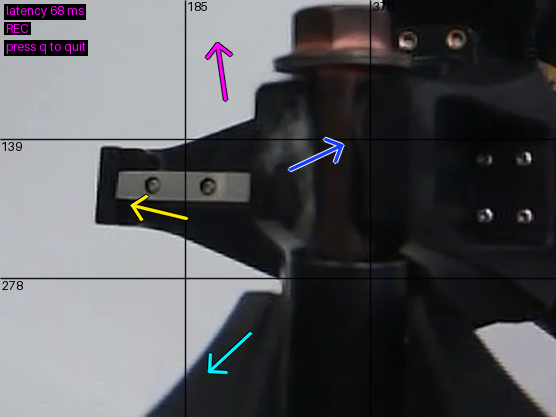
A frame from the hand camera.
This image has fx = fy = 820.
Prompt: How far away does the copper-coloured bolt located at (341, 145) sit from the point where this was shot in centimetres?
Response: 11.6

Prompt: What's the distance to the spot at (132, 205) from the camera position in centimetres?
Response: 21.1

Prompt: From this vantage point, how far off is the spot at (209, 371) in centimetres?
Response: 9.4

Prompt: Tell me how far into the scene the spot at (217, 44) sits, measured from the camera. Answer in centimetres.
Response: 71.6

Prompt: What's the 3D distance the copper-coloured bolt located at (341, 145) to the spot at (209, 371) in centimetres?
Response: 3.8

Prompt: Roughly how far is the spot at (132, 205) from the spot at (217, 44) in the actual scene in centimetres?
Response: 52.5

